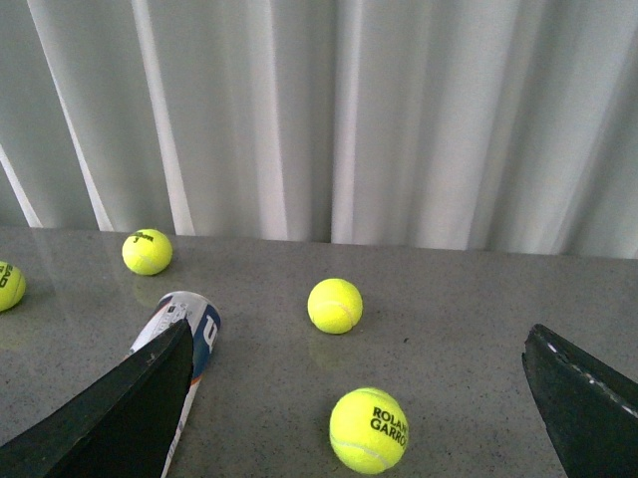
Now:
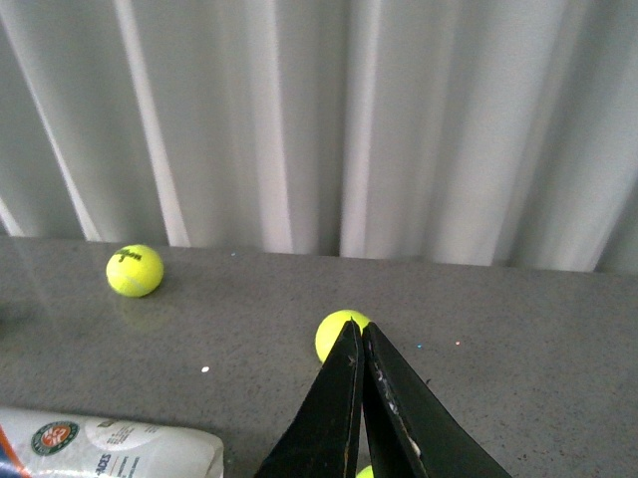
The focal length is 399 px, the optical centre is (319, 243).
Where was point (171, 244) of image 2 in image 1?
[178, 233]
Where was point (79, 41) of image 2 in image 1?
[102, 50]
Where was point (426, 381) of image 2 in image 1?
[404, 340]
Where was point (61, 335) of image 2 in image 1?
[82, 306]
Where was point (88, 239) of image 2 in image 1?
[101, 229]
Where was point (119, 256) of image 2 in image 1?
[133, 237]
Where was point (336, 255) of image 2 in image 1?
[327, 241]
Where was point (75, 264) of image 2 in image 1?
[91, 250]
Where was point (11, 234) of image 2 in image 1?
[30, 225]
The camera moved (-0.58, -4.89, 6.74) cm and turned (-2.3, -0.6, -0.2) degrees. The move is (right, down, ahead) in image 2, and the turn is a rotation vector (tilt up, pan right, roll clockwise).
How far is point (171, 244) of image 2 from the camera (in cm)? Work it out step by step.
In image 1: (178, 233)
Lens distortion: small
With the camera's turn undone = (178, 233) rotated by (2.3, 0.6, 0.2) degrees = (182, 217)
Disparity in y = 217 - 244 = -27 px
Pixels from centre = 217 - 243 = -26 px
Depth = (focal length * move down - pixels from centre * move ahead) / disparity = (399 * (-4.89) - (-26) * 6.74) / (-27) = (-1951.11 - (-175.24)) / (-27) = -1775.87 / (-27) = 65.8 cm
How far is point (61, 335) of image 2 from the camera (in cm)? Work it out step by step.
In image 1: (82, 306)
Lens distortion: small
With the camera's turn undone = (82, 306) rotated by (2.3, 0.6, 0.2) degrees = (89, 289)
Disparity in y = 289 - 335 = -46 px
Pixels from centre = 289 - 243 = 46 px
Depth = (focal length * move down - pixels from centre * move ahead) / disparity = (399 * (-4.89) - 46 * 6.74) / (-46) = (-1951.11 - 310.04) / (-46) = -2261.15 / (-46) = 49.2 cm
